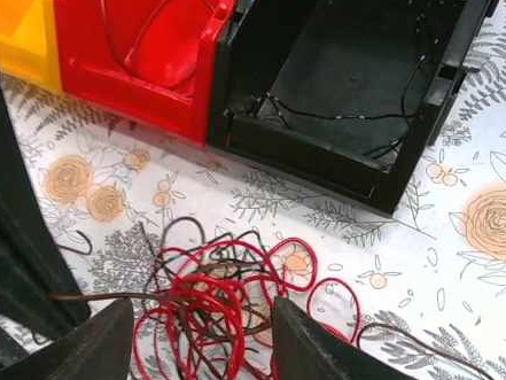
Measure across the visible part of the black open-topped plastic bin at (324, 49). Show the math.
Physical size ≈ 12.0 cm
Opposite edges: (237, 9), (454, 96)
Apparent size = √((454 - 237)² + (96 - 9)²) = 234 px
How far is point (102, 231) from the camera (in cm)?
32.0
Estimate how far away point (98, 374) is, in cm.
9.5
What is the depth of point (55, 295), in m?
0.133
